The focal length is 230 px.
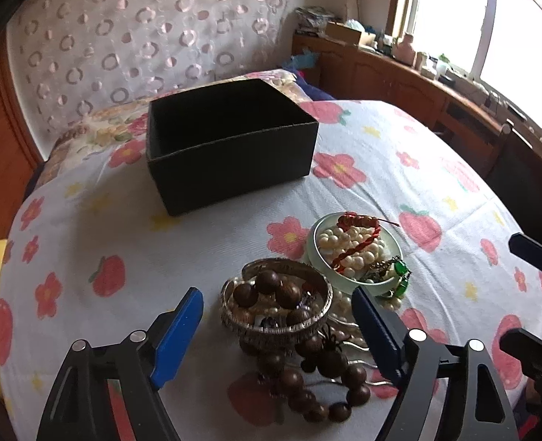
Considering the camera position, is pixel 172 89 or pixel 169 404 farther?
pixel 172 89

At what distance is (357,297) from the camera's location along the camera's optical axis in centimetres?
9.6

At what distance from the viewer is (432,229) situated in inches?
6.91

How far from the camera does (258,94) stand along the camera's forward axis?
23.1cm

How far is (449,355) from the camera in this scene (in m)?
0.05

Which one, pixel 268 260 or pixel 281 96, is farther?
pixel 281 96

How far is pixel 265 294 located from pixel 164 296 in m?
0.07

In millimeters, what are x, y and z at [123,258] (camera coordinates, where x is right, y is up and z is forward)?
(-114, -28, 148)

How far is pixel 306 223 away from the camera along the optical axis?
17.4cm

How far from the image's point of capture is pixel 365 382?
10.2 cm

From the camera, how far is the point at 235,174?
167 millimetres

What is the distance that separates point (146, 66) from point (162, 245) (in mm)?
1920

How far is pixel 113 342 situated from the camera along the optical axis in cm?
10.8

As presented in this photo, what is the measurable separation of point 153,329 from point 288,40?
2.32 m

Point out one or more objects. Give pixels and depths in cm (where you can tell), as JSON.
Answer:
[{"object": "silver bangle", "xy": [278, 326]}, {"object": "pale green jade bangle", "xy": [352, 285]}, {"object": "open black box", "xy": [233, 144], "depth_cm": 14.6}, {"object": "flowered bedspread", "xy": [92, 236], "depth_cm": 15.7}]

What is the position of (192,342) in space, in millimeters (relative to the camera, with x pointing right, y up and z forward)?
(-47, -72, 116)

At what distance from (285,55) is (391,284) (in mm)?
2273
